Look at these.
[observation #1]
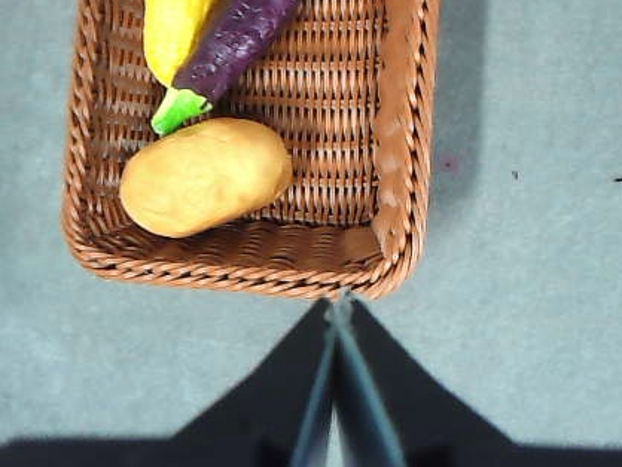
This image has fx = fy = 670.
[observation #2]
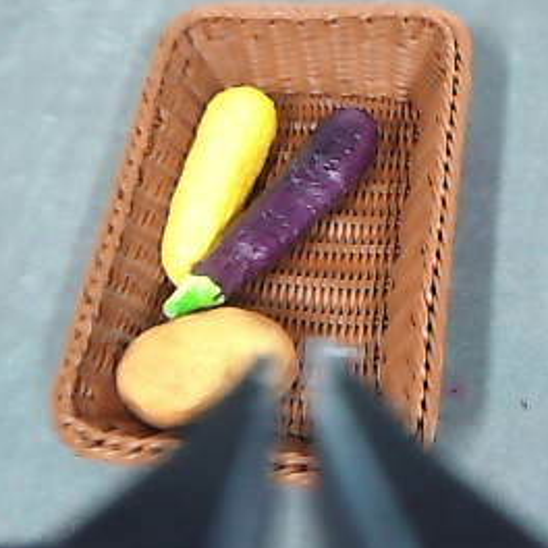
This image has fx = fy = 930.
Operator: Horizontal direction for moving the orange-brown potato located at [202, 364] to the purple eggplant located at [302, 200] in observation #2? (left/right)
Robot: right
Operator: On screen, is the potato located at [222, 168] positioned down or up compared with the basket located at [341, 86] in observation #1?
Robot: down
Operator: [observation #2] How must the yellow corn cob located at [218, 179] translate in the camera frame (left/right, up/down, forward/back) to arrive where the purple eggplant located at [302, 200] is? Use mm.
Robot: right 47 millimeters, down 12 millimeters, back 12 millimeters
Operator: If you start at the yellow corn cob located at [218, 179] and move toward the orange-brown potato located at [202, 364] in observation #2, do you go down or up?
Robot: down
